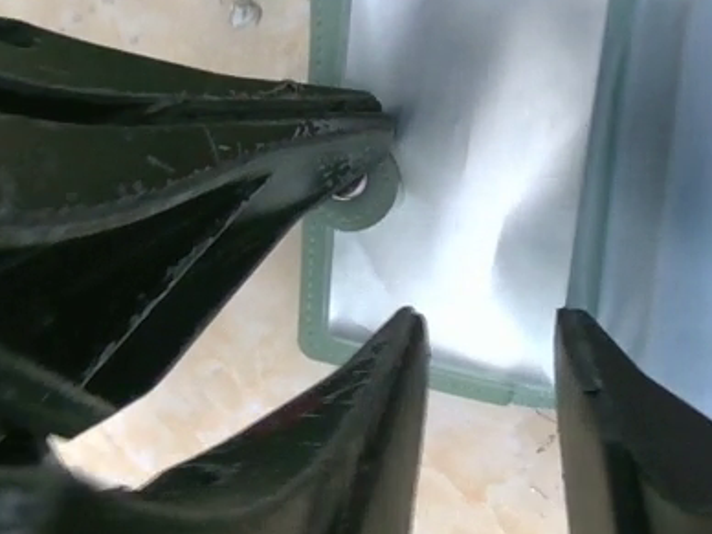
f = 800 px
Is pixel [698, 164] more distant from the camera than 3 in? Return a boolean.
true
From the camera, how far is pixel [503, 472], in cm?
about 19.9 cm
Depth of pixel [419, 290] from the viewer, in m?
about 0.199 m
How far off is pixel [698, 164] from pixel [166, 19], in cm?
about 14.1 cm
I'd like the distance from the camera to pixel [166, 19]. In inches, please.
about 8.5 in
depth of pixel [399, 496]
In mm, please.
about 104 mm
